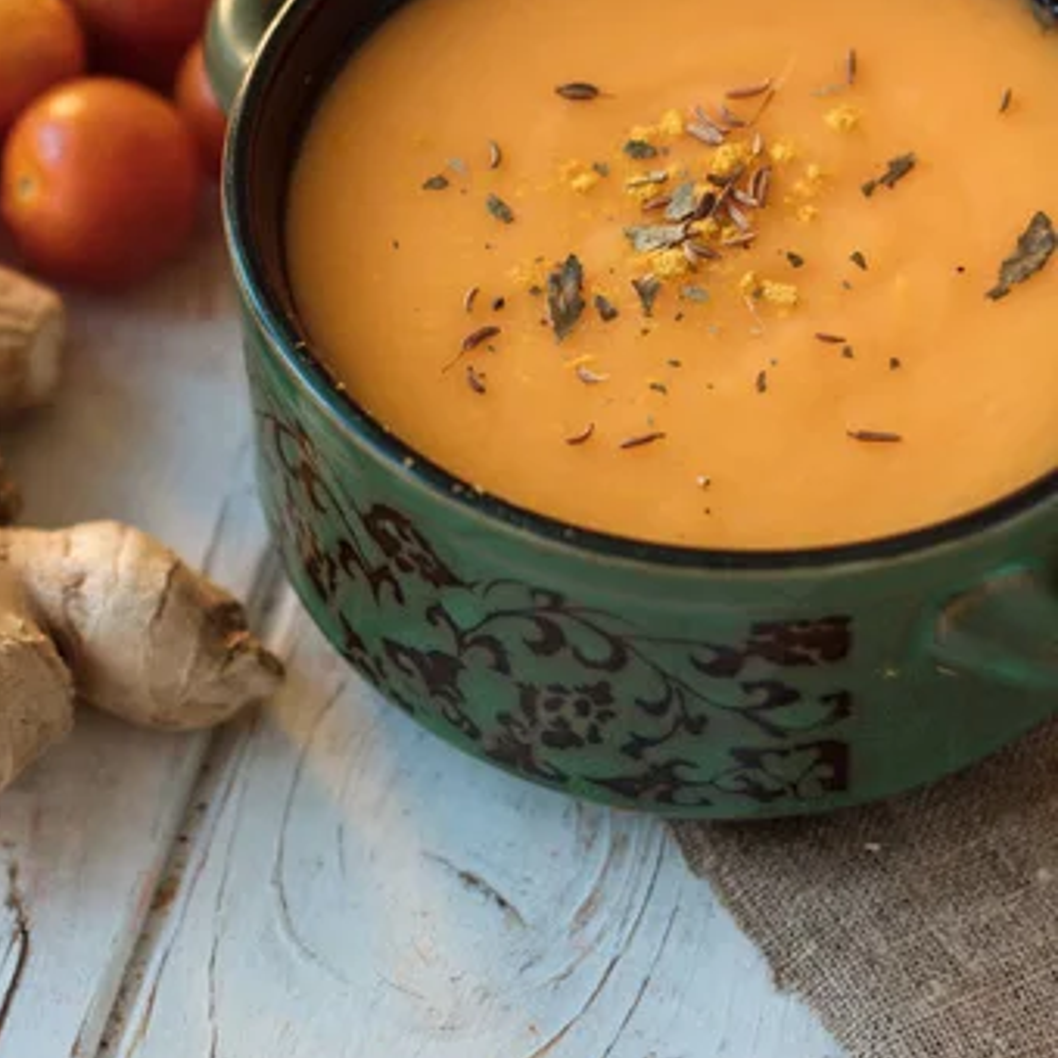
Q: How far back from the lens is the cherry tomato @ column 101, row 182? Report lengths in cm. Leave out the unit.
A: 52.0
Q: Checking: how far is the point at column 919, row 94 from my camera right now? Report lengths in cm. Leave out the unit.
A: 47.1
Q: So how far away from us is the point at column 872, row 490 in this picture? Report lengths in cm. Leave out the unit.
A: 43.5
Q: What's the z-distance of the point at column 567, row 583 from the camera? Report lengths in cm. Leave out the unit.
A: 42.0
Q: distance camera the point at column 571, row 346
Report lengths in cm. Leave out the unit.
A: 44.9
